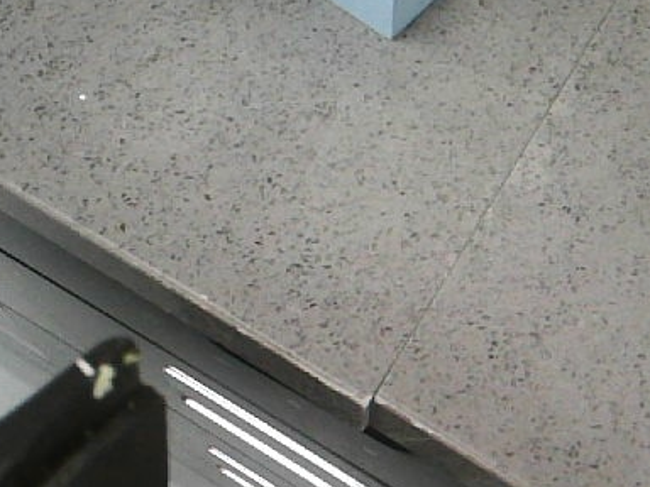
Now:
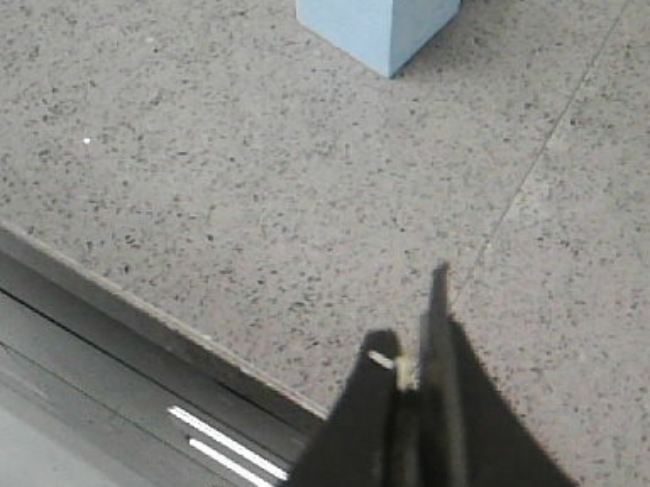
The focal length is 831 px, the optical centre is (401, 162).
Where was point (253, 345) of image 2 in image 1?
[249, 306]
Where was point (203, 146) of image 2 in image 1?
[201, 104]
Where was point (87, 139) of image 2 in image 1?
[83, 95]
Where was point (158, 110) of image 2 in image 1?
[155, 67]
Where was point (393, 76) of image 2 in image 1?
[395, 38]
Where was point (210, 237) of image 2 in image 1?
[208, 197]
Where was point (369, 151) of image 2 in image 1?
[370, 113]
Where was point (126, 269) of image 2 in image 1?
[122, 227]
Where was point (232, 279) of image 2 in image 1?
[229, 240]
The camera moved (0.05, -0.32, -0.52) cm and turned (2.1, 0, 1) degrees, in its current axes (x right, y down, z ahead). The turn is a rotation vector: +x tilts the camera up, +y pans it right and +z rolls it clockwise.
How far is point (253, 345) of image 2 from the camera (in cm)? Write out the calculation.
In image 1: (249, 306)
Lens distortion: small
With the camera's turn undone = (249, 306) rotated by (-2.1, 0, -1) degrees = (251, 340)
Shift in y = 340 - 345 = -5 px, too small to triangulate
Depth ≈ 32.6 cm
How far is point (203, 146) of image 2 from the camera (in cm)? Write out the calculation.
In image 1: (201, 104)
Lens distortion: small
With the camera's turn undone = (201, 104) rotated by (-2.1, 0, -1) degrees = (201, 138)
Shift in y = 138 - 146 = -8 px, too small to triangulate
Depth ≈ 37.6 cm
